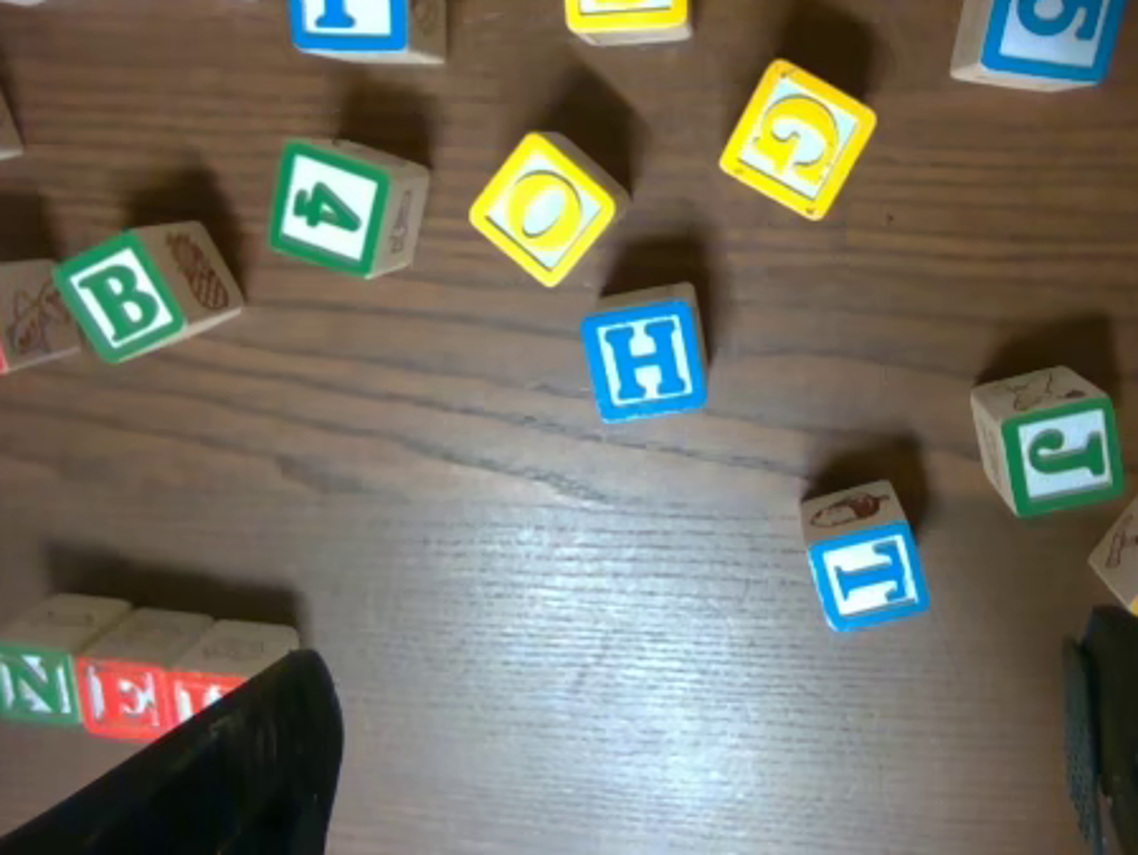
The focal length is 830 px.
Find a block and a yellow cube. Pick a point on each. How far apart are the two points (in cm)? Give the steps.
Block: at (802, 133), depth ≈ 20.5 cm
Yellow cube: at (548, 206), depth ≈ 21.5 cm
Gap in the image plane ≈ 6.7 cm
Depth gap = 21.5 − 20.5 = 1.0 cm
Distance = √(gap in the image plane² + depth gap²) = √(6.7² + 1.0²) = 6.8 cm
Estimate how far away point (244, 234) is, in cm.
25.2
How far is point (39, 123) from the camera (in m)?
0.25
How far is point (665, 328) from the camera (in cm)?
22.1
